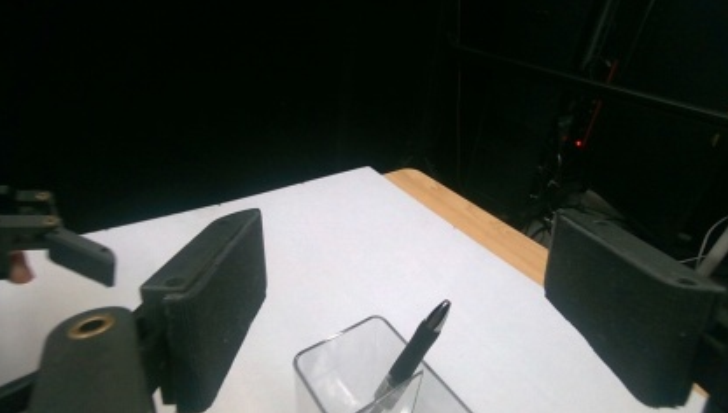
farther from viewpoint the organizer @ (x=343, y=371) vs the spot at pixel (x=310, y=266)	The spot at pixel (x=310, y=266).
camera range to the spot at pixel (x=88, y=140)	74 cm.
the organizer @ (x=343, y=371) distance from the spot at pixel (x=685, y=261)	187 cm.
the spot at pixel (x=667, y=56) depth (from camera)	151 cm.
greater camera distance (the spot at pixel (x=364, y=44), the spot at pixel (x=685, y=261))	The spot at pixel (x=685, y=261).
